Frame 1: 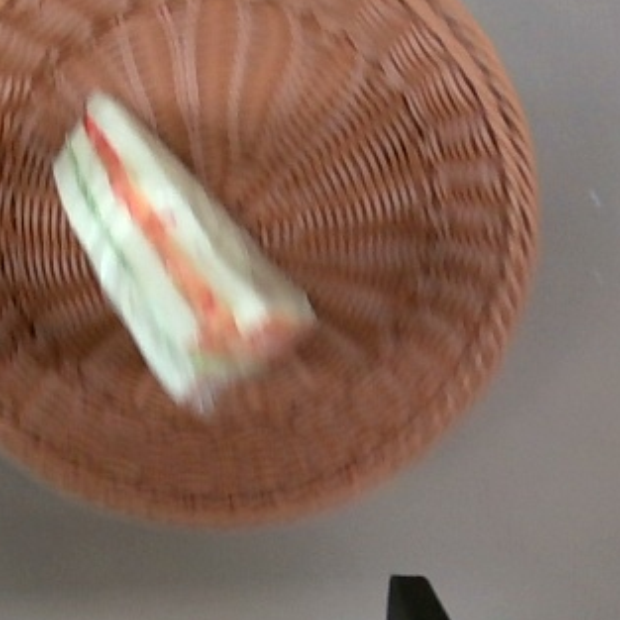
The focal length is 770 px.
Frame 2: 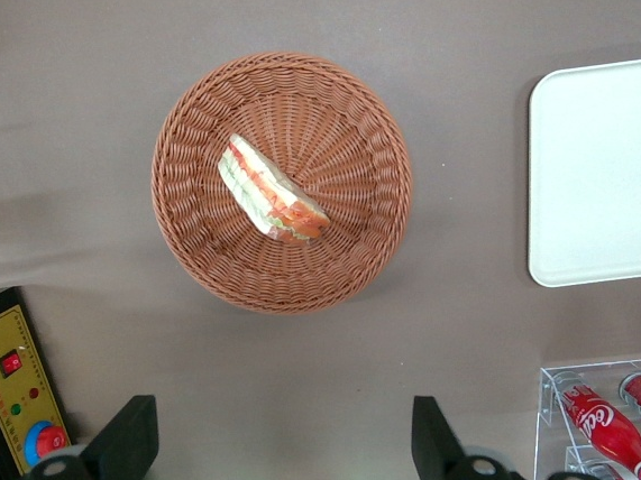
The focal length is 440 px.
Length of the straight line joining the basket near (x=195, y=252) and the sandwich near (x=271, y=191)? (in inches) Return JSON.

{"result_in": 5.9}

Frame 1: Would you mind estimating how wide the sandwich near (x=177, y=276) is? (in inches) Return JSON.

{"result_in": 2.3}

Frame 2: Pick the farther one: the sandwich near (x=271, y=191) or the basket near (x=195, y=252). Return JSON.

{"result": "basket"}

